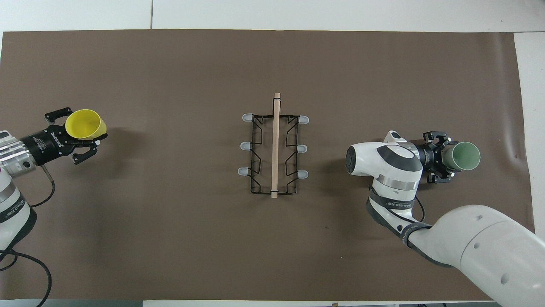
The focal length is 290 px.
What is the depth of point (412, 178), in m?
0.626
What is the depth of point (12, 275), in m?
0.808
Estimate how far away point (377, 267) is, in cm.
81.9
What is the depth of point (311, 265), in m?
0.819
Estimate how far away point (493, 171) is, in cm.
84.8
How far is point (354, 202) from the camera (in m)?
0.842
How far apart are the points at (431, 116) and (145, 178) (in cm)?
86.5
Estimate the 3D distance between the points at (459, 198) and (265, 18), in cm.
79.1
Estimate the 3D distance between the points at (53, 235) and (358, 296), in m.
0.881
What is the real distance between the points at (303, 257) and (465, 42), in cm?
81.1
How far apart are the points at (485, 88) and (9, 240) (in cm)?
126.0
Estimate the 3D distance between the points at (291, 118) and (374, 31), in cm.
37.6
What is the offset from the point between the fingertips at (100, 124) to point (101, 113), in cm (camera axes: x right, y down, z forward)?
-4.4, -4.1, 8.1
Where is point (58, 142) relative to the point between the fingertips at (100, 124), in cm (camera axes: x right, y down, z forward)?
-4.5, 5.2, -9.4
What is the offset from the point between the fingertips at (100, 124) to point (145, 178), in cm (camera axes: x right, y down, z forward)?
10.0, 15.0, 5.3
